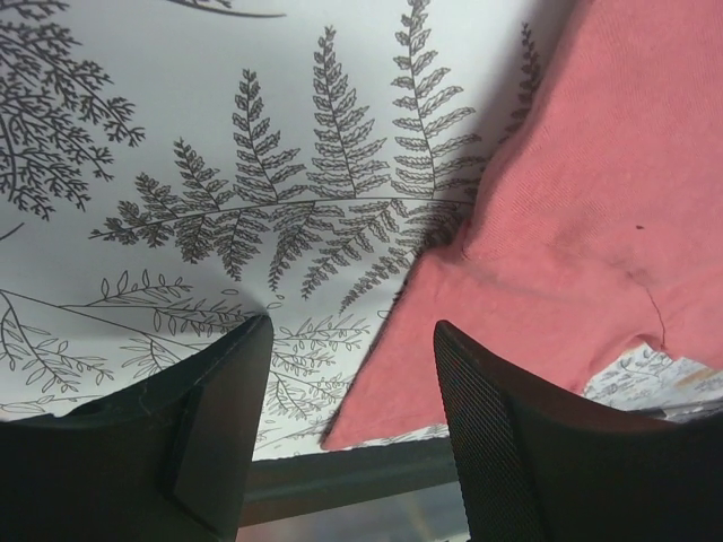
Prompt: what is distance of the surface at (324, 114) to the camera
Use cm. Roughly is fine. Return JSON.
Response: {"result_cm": 10}

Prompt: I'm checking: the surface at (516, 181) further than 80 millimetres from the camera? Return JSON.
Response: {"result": true}

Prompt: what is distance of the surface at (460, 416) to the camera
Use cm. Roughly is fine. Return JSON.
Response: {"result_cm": 11}

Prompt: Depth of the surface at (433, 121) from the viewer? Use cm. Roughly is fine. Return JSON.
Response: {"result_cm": 11}

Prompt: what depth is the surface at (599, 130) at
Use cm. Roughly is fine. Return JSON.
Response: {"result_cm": 12}

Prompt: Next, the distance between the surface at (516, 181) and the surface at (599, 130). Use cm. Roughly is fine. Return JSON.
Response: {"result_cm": 3}

